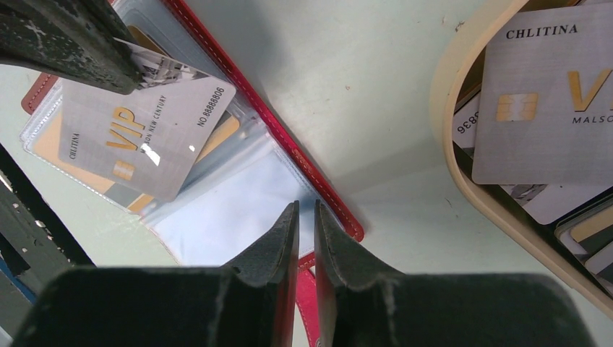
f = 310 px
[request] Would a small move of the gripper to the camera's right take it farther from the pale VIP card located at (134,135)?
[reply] yes
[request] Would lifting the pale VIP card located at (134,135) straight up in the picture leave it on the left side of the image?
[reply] yes
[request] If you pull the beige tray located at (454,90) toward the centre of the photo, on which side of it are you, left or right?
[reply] left
